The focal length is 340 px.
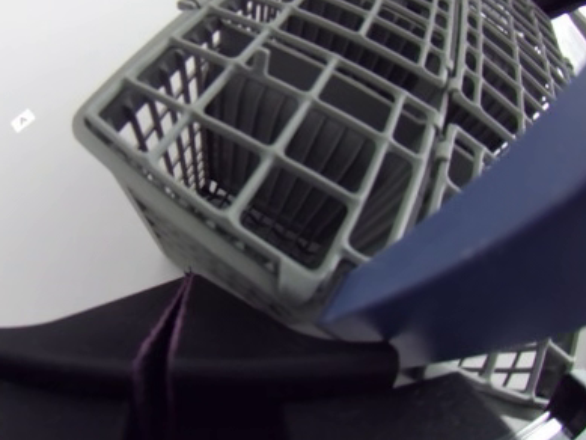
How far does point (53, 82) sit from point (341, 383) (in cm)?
26.9

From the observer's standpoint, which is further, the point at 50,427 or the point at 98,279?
the point at 98,279

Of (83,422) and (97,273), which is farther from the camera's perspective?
(97,273)

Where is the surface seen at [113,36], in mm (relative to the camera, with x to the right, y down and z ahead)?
(-138, -150, 220)

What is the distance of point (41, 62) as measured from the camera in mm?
198

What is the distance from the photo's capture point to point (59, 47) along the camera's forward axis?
207 millimetres

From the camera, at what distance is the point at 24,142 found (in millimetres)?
174

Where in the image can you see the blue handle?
(552, 204)

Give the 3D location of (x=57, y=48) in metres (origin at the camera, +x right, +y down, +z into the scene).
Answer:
(-0.187, -0.143, 0.206)

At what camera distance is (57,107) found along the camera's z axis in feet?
0.617

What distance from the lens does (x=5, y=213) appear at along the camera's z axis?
0.156 meters

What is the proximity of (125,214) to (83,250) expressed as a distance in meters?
0.032

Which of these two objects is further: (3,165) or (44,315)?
(3,165)

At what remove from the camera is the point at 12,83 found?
0.187m

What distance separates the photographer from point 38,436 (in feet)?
0.088

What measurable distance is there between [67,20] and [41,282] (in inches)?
9.40

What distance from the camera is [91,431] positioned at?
0.099 ft

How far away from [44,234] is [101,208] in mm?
40

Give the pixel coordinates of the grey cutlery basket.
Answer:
(311, 115)
